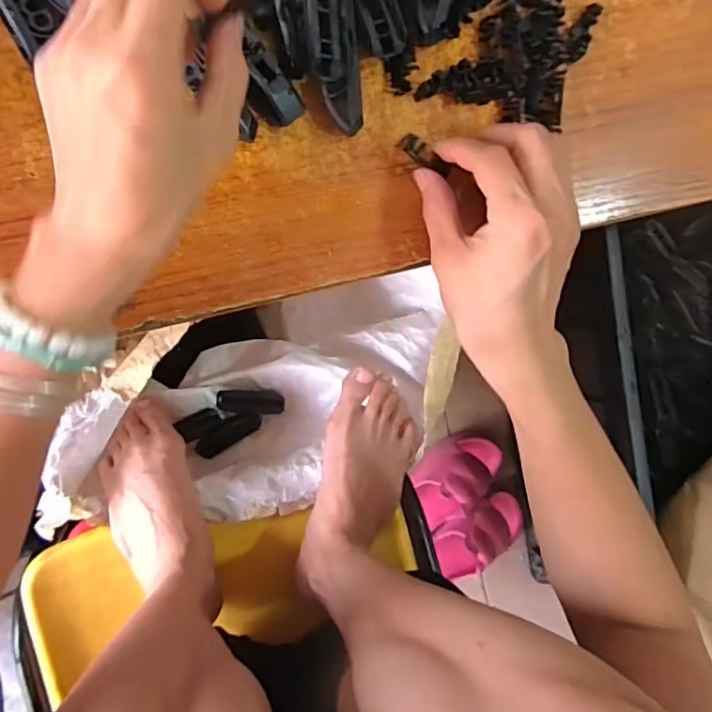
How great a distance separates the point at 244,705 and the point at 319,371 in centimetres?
32.8

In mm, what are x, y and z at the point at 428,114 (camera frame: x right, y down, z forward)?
(40, -138, 316)

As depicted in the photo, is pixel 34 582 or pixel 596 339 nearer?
pixel 34 582

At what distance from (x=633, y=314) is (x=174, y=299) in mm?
661

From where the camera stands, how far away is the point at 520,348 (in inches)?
11.53

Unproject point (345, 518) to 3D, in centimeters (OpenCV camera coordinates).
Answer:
(-1.2, 13.0, 47.0)

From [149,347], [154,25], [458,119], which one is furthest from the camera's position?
[149,347]

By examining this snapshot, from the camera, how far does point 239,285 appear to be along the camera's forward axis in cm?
29.7

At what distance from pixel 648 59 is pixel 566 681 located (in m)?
0.330

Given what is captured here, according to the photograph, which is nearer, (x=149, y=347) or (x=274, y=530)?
(x=149, y=347)

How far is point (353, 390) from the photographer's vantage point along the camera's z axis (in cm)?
50.2

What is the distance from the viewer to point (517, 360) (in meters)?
0.296

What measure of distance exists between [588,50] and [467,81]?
3.32 inches

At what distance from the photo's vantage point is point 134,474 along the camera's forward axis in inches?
18.87

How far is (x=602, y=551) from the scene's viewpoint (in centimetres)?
34.3

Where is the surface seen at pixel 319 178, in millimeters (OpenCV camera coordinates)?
(-21, -99, 304)

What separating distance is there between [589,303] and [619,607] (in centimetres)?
44.8

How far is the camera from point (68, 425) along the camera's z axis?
0.440m

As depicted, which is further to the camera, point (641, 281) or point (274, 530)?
point (641, 281)

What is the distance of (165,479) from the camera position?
476mm

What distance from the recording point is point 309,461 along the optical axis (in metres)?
0.525

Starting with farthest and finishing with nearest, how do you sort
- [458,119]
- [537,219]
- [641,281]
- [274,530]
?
[641,281] → [274,530] → [458,119] → [537,219]

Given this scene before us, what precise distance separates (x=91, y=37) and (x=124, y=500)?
0.403 m
